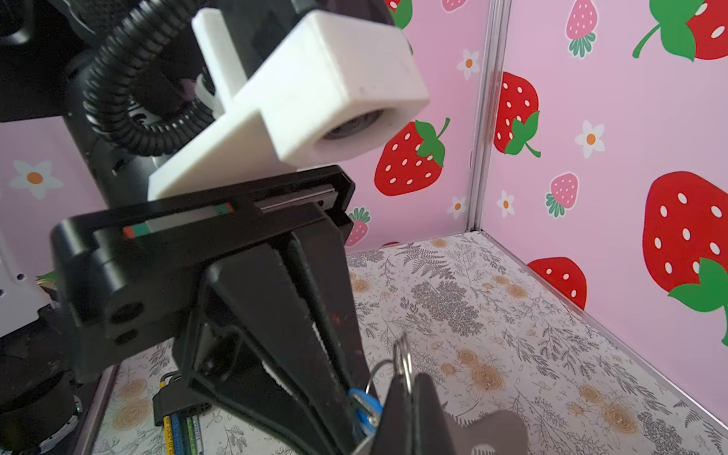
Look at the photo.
distance camera the point at [180, 187]
~12.2 cm
Which is farther out, the point at [127, 278] or the point at [407, 216]?
the point at [407, 216]
How big is the depth gap between the point at [550, 139] and the point at [106, 78]?
~56.6 cm
Say how far the point at [127, 278] is from the point at [180, 187].
~3.0 cm
What's the as-the-crow-flies distance from the point at [462, 51] to the point at [106, 78]?
~78.3 cm
